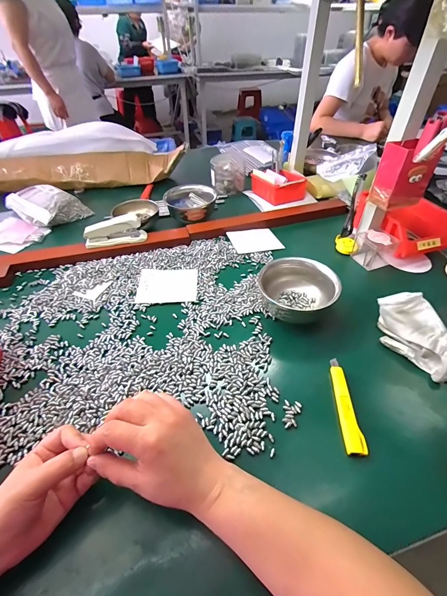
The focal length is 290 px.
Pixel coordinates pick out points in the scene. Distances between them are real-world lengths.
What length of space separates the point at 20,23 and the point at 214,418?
7.969ft

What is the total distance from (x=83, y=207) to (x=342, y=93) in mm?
1130

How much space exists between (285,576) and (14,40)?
2.52 meters

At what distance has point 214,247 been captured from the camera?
0.63 metres

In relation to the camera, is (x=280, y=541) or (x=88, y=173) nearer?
(x=280, y=541)

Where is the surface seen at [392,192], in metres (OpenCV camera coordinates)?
(0.281, -0.175, 0.481)

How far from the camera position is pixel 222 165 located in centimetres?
81.3

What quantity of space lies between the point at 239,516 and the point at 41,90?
2502mm

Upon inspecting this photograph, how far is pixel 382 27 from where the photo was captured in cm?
113.6

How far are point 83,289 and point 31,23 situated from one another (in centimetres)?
218.0

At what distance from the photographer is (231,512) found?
249mm

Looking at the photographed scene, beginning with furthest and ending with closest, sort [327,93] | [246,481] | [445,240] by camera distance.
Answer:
[327,93] > [445,240] > [246,481]

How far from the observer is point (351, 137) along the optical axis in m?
1.18

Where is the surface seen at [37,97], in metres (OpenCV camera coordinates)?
(-1.207, -1.297, 1.874)

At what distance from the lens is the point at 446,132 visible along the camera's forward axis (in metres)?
0.42

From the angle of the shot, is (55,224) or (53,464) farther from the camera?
(55,224)

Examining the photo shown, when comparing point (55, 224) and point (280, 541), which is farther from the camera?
point (55, 224)

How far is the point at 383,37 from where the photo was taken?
44.29 inches

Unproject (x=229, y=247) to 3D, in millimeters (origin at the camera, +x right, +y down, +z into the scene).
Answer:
(13, -109, 631)

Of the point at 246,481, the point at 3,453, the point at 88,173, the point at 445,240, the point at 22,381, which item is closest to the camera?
the point at 246,481

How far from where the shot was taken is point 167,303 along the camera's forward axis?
1.693ft

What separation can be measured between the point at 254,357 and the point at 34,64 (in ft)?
7.77

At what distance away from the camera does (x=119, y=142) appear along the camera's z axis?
0.88m
